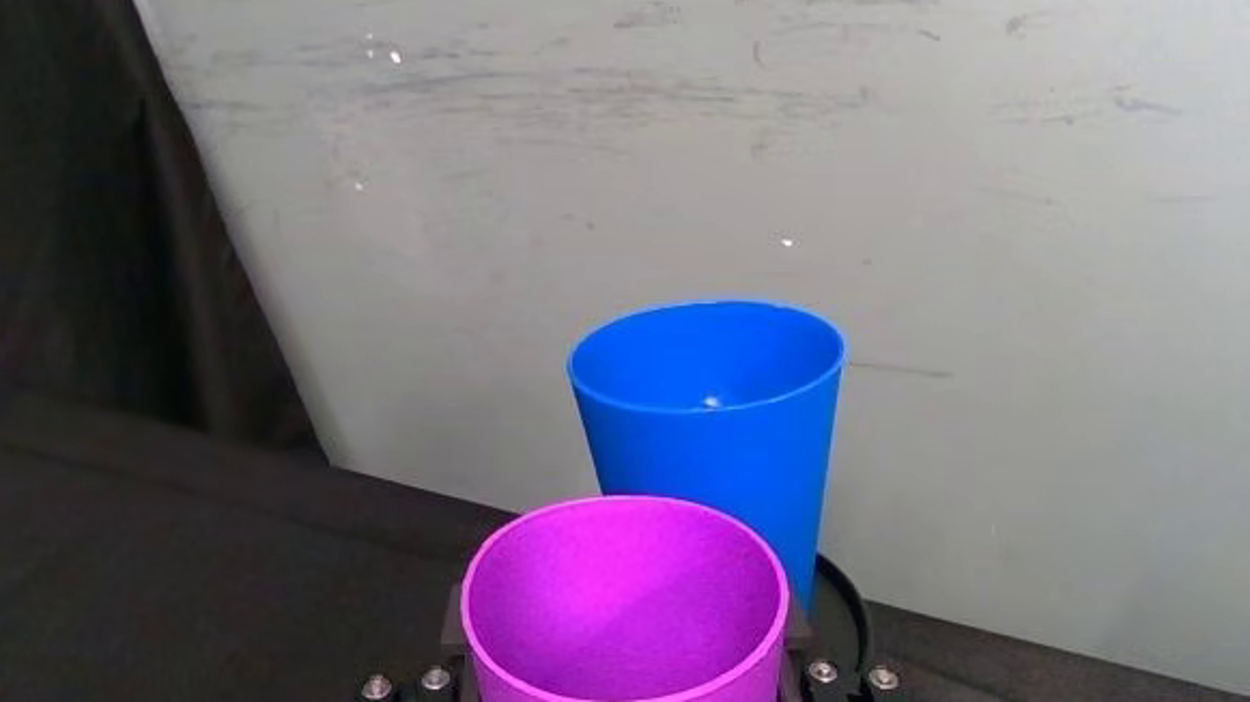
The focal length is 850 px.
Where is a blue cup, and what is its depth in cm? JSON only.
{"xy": [745, 410], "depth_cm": 17.7}
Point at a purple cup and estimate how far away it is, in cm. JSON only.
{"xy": [620, 614], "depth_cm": 15.3}
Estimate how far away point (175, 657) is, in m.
0.39
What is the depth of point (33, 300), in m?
0.74
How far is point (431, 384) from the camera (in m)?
0.87
